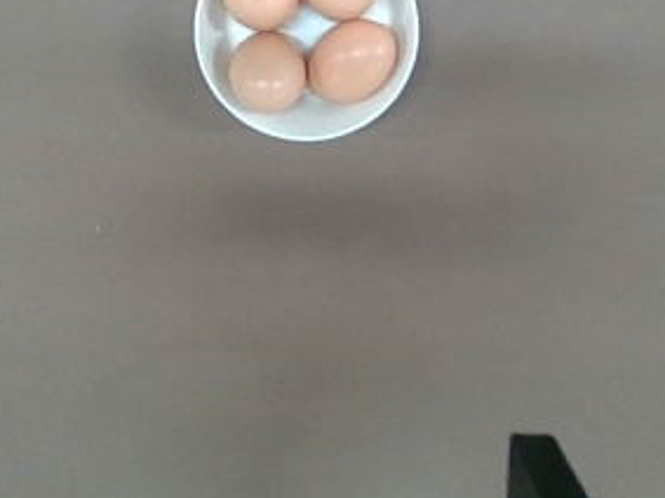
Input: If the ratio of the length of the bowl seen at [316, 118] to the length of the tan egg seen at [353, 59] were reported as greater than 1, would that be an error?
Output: no
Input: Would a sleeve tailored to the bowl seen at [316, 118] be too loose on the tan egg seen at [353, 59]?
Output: yes
